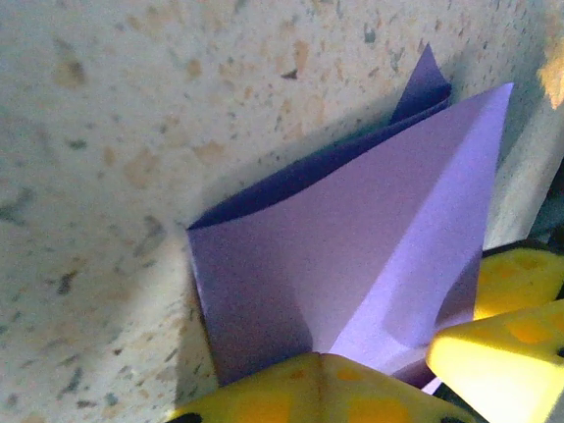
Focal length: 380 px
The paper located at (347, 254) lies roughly 3.3 cm from the fingertips.
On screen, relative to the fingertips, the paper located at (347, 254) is higher.
